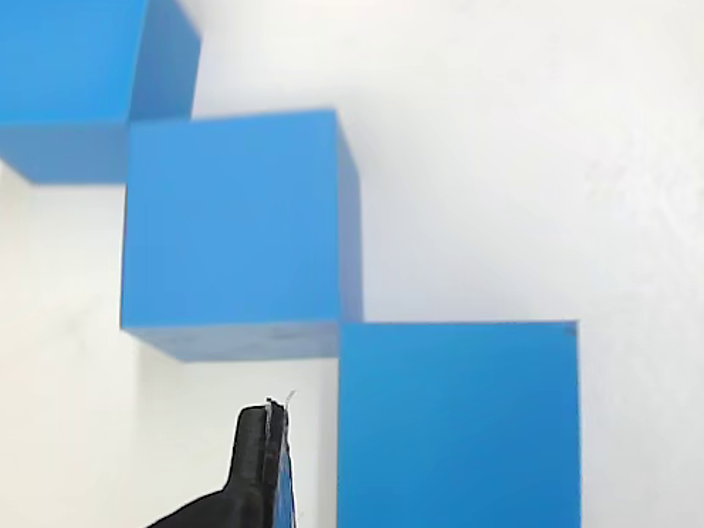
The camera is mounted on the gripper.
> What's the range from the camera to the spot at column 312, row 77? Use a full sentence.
Seen from the camera, the spot at column 312, row 77 lies at a depth of 28.5 centimeters.
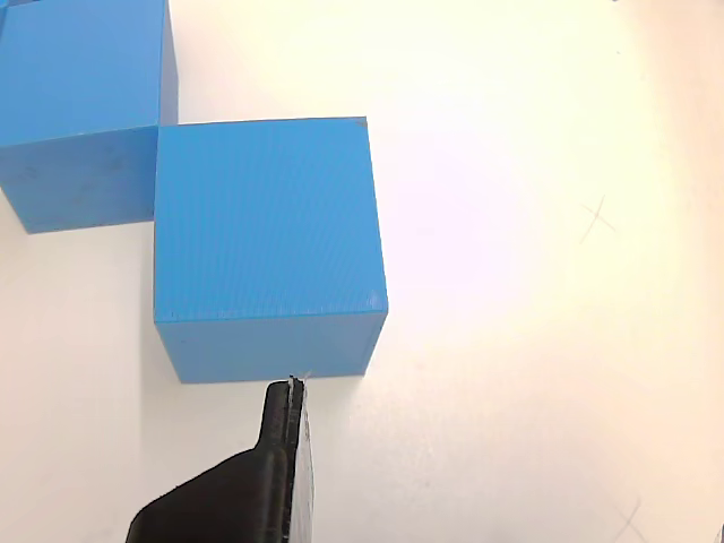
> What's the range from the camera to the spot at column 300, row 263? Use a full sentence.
Seen from the camera, the spot at column 300, row 263 lies at a depth of 17.2 centimeters.
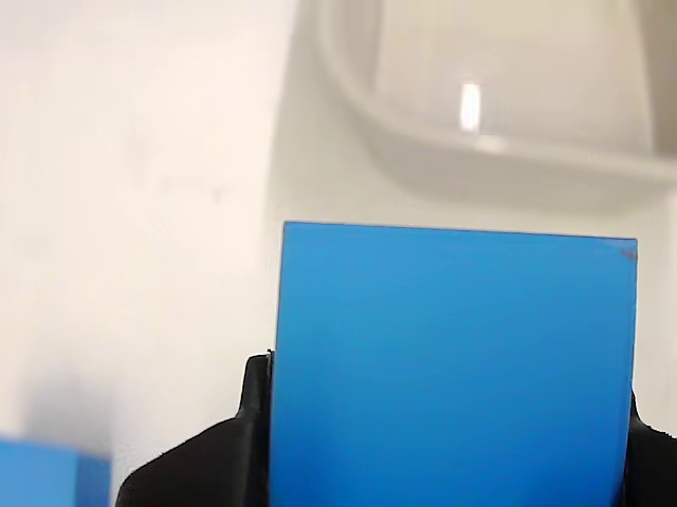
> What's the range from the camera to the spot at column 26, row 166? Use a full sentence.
Seen from the camera, the spot at column 26, row 166 lies at a depth of 32.4 centimeters.
